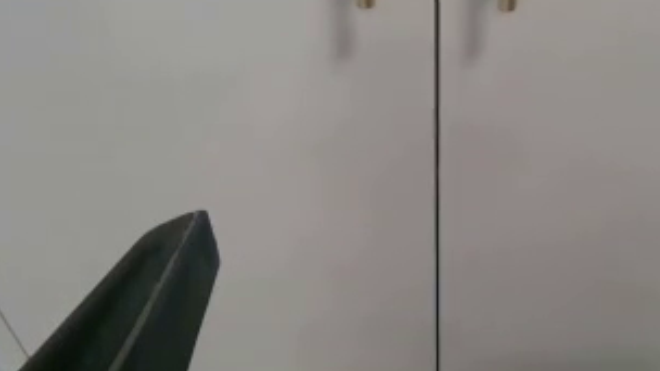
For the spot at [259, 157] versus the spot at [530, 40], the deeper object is the spot at [259, 157].
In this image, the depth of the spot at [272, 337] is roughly 609 millimeters.
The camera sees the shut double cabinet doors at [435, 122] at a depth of 461 millimeters.
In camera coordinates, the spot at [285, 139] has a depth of 481 millimeters.
